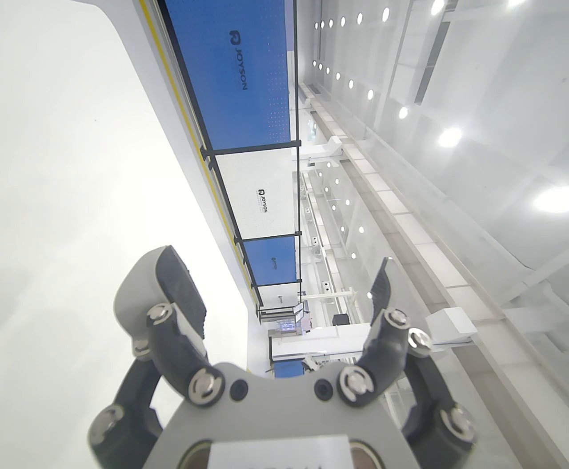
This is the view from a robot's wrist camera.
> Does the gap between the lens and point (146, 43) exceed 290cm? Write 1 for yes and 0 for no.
0
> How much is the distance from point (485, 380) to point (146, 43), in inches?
189.1
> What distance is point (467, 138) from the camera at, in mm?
2891
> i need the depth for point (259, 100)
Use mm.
1897
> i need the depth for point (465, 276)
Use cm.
296.9
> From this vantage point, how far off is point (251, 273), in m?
3.257
